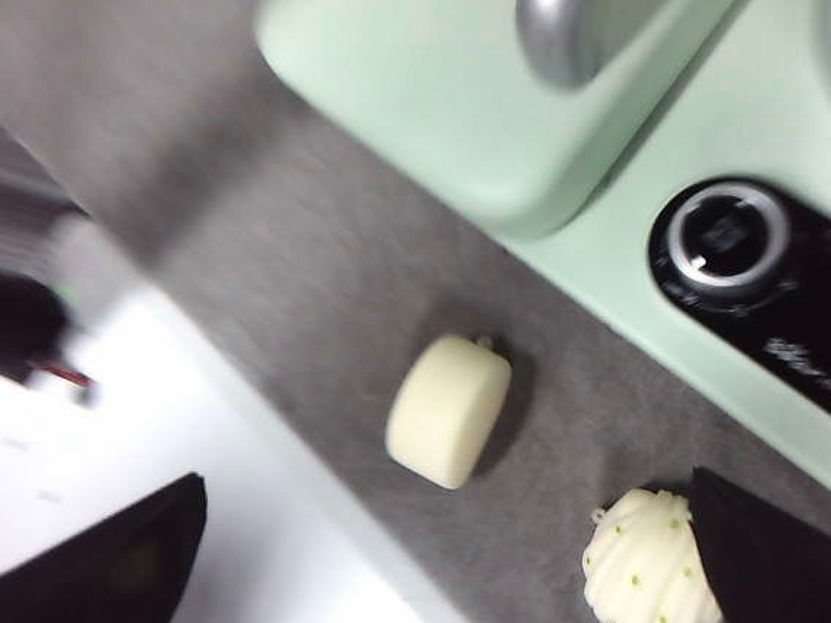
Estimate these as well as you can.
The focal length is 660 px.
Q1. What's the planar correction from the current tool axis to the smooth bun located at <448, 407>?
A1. The alignment correction needed for the smooth bun located at <448, 407> in the tool frame is 0.1 cm to the right and 5.9 cm down.

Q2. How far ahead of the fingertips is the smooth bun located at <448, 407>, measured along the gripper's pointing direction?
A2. The smooth bun located at <448, 407> is 14.7 cm ahead.

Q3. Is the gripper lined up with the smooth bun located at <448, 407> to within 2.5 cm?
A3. no

